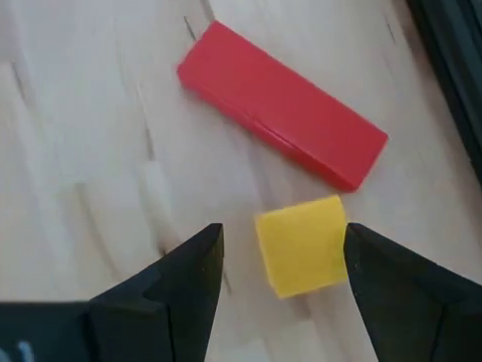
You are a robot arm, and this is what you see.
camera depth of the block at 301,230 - 11 centimeters
